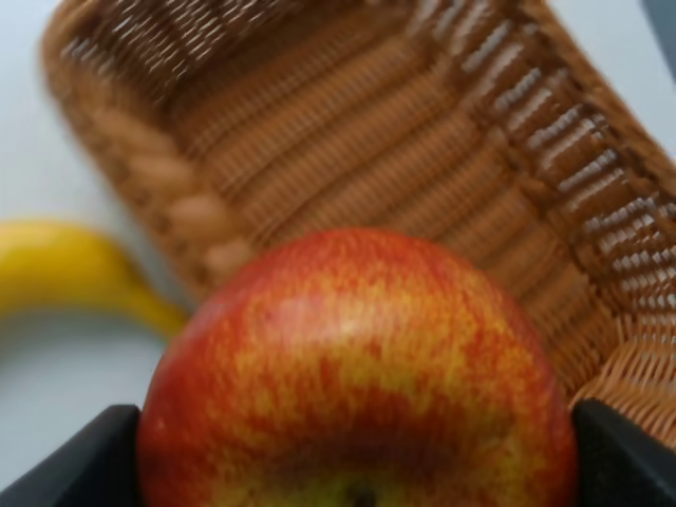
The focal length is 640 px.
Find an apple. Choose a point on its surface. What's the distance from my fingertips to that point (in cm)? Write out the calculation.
Where the fingertips would meet: pixel (353, 415), depth ≈ 12.0 cm
Apple: pixel (360, 372), depth ≈ 9.4 cm
Ahead = object depth - fingertip depth = 9.4 - 12.0 = -2.6 cm
Right of the fingertips ≈ 0.0 cm
Down from the fingertips ≈ -1.3 cm
Total distance = sqrt(ahead^2 + right^2 + down^2) = sqrt((-2.6)^2 + 0.0^2 + (-1.3)^2) = 2.9 cm
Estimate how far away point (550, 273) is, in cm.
31.9
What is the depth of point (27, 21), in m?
0.292
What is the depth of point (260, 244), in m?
0.296
